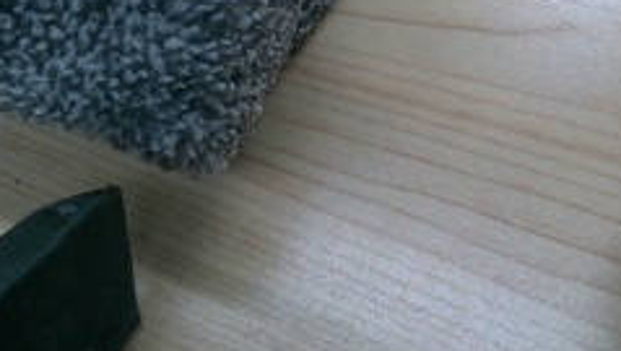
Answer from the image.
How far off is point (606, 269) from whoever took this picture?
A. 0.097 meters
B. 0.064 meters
A
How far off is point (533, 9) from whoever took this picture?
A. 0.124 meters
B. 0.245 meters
A
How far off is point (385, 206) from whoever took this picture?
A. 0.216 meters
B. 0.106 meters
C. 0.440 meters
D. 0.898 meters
B
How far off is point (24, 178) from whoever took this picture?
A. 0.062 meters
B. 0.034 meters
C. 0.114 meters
C
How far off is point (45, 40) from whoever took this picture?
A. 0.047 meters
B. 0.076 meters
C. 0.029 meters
B
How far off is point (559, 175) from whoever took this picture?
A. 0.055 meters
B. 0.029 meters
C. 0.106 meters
C
